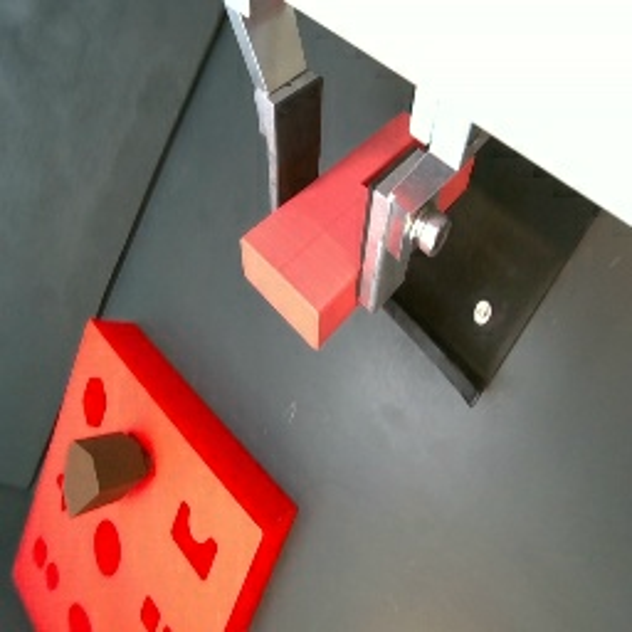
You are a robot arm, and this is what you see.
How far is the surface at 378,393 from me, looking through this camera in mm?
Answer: 279
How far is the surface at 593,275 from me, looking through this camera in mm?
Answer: 222
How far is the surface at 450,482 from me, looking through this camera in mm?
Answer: 254
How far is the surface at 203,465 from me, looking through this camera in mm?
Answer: 287
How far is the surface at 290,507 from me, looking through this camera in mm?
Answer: 299
